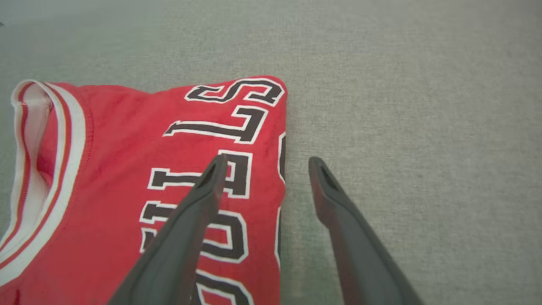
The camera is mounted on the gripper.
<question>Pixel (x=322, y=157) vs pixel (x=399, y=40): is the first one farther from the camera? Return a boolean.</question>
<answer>False</answer>
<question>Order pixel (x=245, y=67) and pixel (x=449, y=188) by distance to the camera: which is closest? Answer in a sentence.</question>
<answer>Pixel (x=449, y=188) is closer.</answer>
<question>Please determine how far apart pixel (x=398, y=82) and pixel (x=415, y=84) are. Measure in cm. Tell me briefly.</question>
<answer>Straight line: 1.4 cm.</answer>
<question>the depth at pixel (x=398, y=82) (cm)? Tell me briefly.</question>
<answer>17.3 cm, roughly.</answer>
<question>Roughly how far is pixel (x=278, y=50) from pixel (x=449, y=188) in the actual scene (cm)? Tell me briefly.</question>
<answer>Estimated: 18.1 cm.</answer>
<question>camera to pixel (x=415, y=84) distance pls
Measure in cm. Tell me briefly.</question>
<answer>Roughly 17.1 cm from the viewpoint.</answer>
